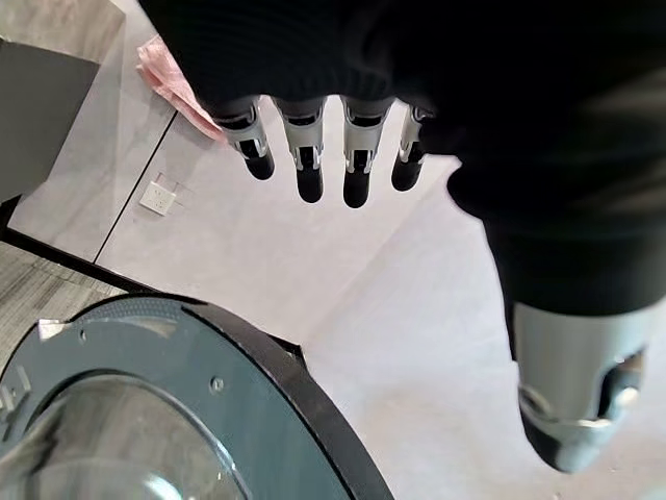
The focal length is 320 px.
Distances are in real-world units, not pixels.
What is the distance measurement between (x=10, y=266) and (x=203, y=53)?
1.06 meters

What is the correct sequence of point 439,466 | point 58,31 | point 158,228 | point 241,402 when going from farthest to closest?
point 158,228 > point 439,466 > point 58,31 > point 241,402

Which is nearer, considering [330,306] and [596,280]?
[596,280]

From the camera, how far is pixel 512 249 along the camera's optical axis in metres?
0.06

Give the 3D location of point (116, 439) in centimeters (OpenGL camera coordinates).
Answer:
(-12.5, -9.6, -18.0)

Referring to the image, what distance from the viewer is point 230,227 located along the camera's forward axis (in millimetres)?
1009

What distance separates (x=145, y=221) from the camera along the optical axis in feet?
3.08

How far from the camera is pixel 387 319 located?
1.11m

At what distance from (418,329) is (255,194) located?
65.2 cm

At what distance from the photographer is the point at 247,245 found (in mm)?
1049

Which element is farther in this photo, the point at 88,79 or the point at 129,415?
the point at 88,79

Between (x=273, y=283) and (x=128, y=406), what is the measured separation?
96.9 centimetres

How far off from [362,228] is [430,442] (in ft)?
2.23

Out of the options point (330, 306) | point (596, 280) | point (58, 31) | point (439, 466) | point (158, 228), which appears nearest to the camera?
point (596, 280)

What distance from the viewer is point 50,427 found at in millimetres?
197

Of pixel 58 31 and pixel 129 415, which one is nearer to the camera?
pixel 129 415

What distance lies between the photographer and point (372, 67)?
60 millimetres

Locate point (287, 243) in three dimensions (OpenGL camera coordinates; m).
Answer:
(-0.177, 0.083, -1.084)

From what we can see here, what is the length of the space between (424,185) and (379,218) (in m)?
0.19

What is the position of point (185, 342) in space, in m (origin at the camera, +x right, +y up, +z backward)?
(-0.070, -0.033, -0.146)

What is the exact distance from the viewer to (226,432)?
0.13 metres

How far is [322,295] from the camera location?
1220 millimetres
